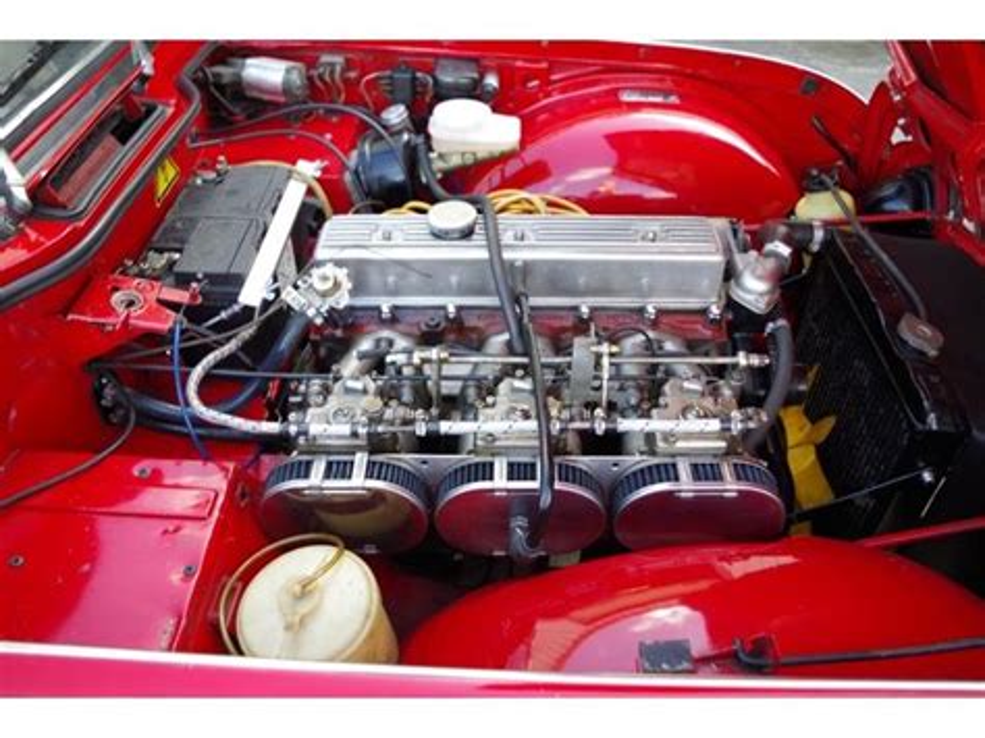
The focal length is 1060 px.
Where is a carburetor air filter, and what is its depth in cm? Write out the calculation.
Location: (697, 502)
Endpoints: (614, 506), (780, 499)
Apparent size = √((780 - 614)² + (506 - 499)²) = 166 px
Real size ≈ 19.6 cm
Distance from the camera = focal length × real size / apparent size = 1060 × 19.6 / 166 = 125.2 cm
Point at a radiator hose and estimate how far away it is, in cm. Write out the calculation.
Location: (778, 379)
Endpoints: (757, 447), (786, 321)
Apparent size = √((786 - 757)² + (447 - 321)²) = 129 px
Real size ≈ 15.8 cm
Distance from the camera = focal length × real size / apparent size = 1060 × 15.8 / 129 = 129.8 cm
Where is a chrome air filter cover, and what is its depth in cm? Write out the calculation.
Location: (516, 495)
Endpoints: (437, 504), (603, 508)
Apparent size = √((603 - 437)² + (508 - 504)²) = 166 px
Real size ≈ 19.6 cm
Distance from the camera = focal length × real size / apparent size = 1060 × 19.6 / 166 = 125.2 cm
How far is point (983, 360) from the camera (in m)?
1.314
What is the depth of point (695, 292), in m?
1.370
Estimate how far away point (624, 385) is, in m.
1.333
